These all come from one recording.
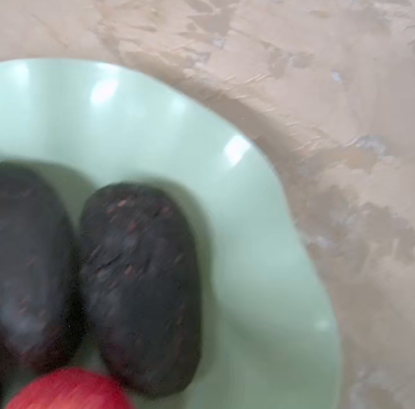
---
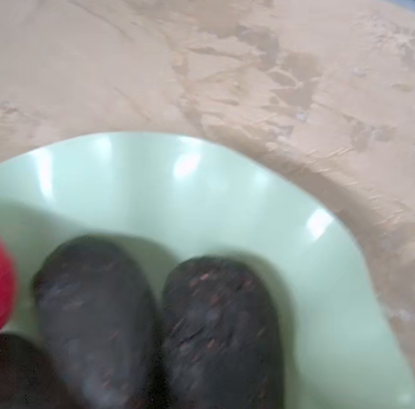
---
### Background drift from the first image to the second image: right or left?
right

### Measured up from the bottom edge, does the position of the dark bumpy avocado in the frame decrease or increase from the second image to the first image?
increase

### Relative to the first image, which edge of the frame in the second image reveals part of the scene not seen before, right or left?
left

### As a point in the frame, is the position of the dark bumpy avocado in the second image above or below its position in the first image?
below

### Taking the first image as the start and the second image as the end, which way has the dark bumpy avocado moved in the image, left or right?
right

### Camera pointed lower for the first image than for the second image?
yes

